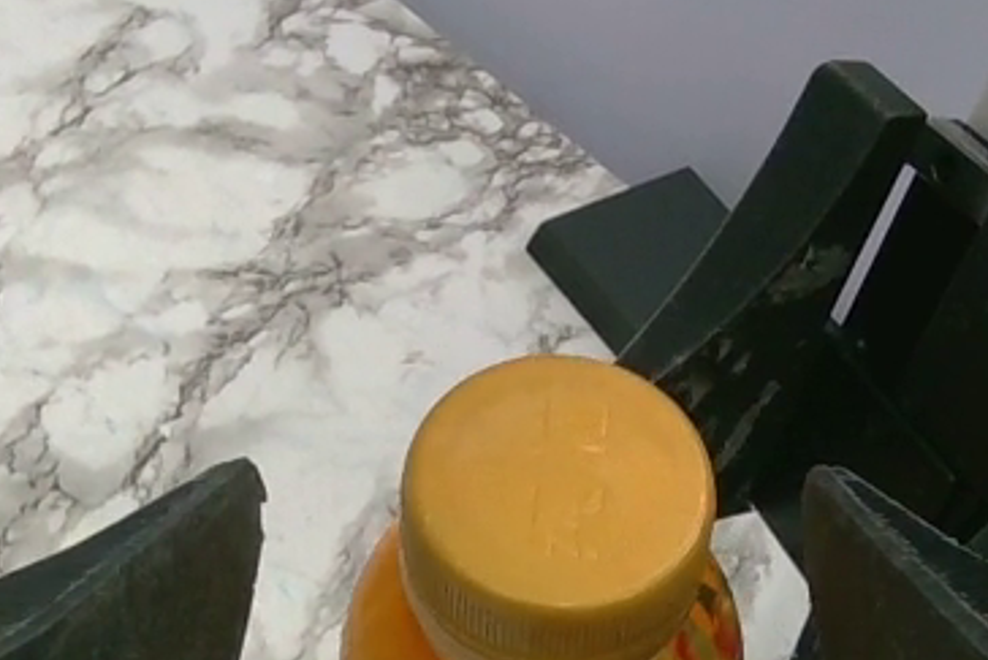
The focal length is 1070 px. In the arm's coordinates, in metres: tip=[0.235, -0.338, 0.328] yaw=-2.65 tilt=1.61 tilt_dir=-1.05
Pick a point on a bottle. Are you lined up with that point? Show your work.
Bottle: at (544, 626)
Going straight down, the gripper lands at: (530, 490)
Error right in the image ≈ -0.002 m
Error up in the image ≈ -0.027 m
Image right, in the arm's axes = (cos(yaw), sin(yaw)) = (cos(-2.65), sin(-2.65)) = (-0.882, -0.472)
Image up, in the arm's axes = (-sin(yaw), cos(yaw)) = (0.472, -0.882)
Move = error right × image right + error up × image up = -0.002 × (-0.882, -0.472) + (-0.027) × (0.472, -0.882) = (-0.011, 0.025) m
Target = tip + move = (0.235, -0.338) + (-0.011, 0.025) = (0.224, -0.313) m
Distance to move = √((-0.011)² + 0.025²) = 0.027 m
Lined up (within 0.02 m)? 0.027 ≥ 0.02, so no
